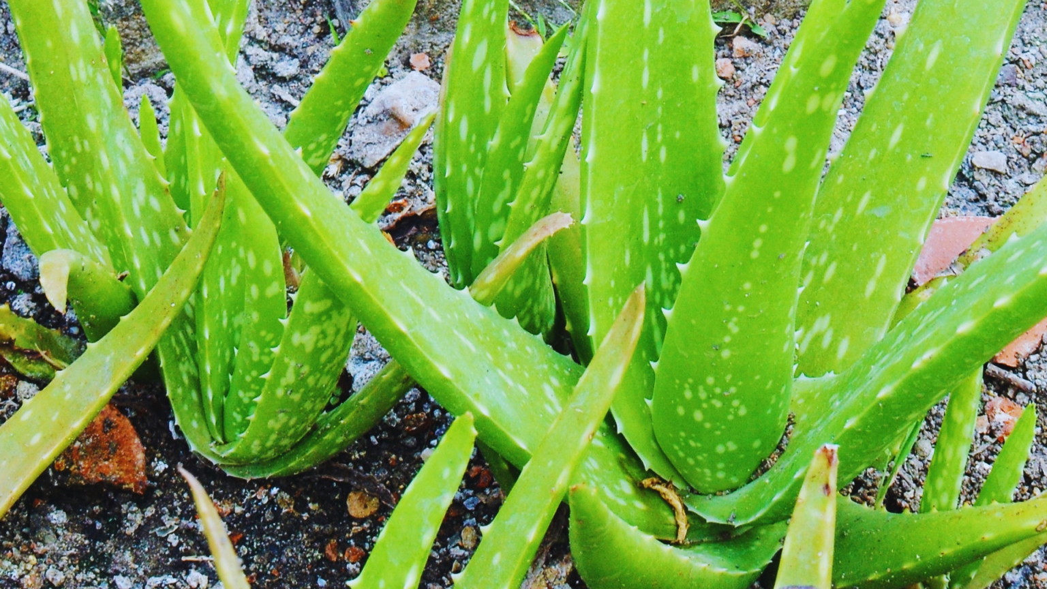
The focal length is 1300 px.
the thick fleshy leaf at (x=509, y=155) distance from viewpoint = 60 centimeters.
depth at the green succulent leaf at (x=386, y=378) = 58 centimeters.
